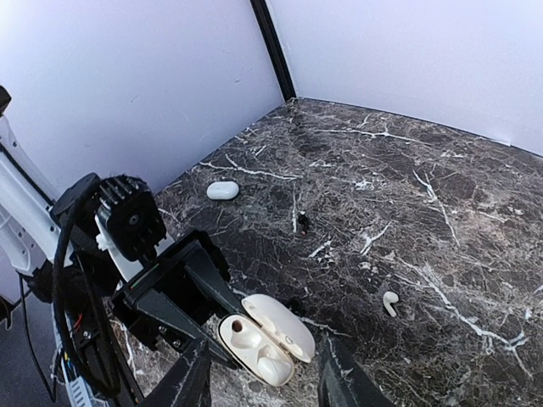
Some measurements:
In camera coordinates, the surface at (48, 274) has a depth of 355 millimetres.
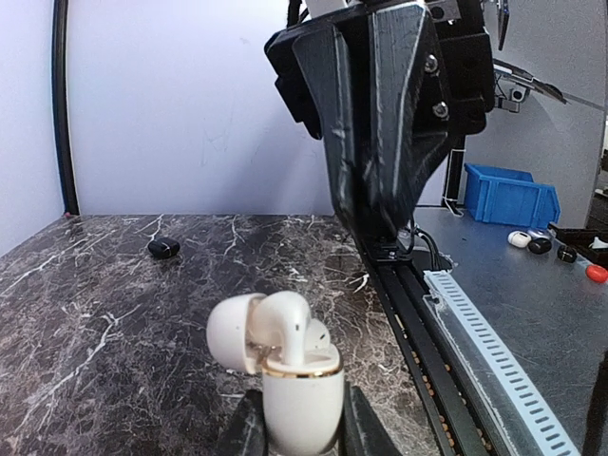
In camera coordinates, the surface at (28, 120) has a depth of 558 millimetres.
